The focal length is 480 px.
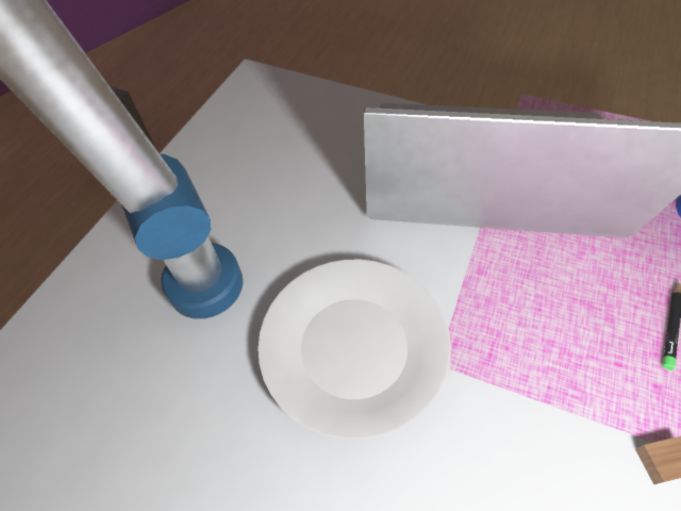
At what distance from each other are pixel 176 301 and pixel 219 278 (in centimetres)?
5.6

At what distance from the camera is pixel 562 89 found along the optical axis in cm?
193.6

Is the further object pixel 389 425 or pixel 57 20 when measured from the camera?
pixel 389 425

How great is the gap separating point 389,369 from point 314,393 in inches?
3.42

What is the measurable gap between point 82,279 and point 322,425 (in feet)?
1.22

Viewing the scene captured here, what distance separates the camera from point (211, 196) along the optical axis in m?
0.69

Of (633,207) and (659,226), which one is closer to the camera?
(633,207)

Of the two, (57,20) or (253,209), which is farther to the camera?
(253,209)

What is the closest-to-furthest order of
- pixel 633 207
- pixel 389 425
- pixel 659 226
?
pixel 389 425
pixel 633 207
pixel 659 226

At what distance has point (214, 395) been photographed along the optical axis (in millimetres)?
527

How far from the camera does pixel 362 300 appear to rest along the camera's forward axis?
58.0cm

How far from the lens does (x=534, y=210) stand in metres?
0.58

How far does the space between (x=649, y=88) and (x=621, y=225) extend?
1.72 meters

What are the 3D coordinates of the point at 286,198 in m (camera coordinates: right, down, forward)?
(-0.076, -0.081, 0.680)

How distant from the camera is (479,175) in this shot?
0.53m

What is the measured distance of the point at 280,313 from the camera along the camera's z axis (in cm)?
55.9

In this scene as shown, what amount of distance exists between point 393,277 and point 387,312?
0.04 metres

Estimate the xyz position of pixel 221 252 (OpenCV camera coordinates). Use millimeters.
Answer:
(-146, -3, 590)

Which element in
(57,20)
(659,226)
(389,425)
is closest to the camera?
(57,20)

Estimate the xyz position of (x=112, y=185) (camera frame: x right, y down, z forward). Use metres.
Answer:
(-0.191, -0.058, 0.401)

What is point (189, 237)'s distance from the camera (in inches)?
18.40

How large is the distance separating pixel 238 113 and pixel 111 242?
0.960ft

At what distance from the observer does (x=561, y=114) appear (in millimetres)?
735
